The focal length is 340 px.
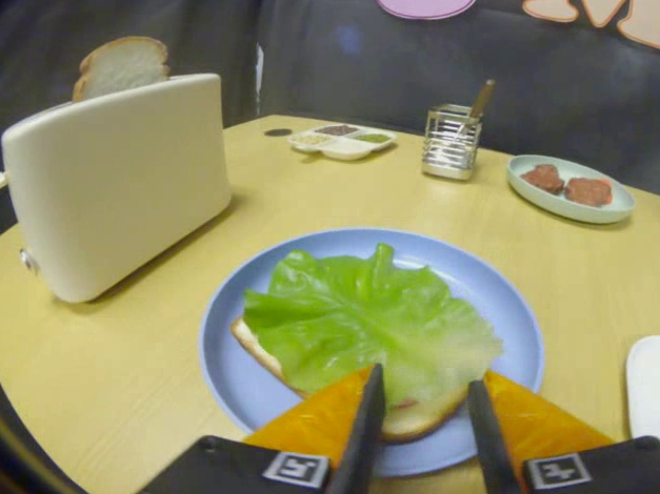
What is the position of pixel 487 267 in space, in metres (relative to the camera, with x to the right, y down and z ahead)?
(0.113, 0.018, 0.230)

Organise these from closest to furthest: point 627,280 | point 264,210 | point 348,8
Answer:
point 627,280 → point 264,210 → point 348,8

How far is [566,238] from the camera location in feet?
1.100

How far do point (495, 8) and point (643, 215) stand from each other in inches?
23.58

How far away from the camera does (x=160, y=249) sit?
0.307m

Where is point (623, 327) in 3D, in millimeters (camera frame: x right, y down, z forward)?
(236, 83, 203)

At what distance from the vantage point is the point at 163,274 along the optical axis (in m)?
0.300

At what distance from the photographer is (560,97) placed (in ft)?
1.808

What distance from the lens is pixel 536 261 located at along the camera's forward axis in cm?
30.0

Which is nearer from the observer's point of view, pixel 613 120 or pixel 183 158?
pixel 183 158

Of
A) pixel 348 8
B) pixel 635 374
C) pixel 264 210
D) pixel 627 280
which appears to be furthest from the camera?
pixel 348 8

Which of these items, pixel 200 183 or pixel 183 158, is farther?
pixel 200 183

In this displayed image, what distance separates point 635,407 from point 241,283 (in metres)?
0.279

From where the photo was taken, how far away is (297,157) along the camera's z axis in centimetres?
55.8

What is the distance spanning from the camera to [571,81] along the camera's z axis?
0.519 meters

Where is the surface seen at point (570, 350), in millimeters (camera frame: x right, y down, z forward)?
(168, 92, 197)

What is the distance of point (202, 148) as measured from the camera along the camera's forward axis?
31.5 cm

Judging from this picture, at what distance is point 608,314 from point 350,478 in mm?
279

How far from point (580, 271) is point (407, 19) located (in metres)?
0.750

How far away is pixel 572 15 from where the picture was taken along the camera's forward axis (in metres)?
0.428

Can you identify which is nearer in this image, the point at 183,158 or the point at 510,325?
the point at 510,325

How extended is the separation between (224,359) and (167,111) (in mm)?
225

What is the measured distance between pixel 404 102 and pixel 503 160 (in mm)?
337
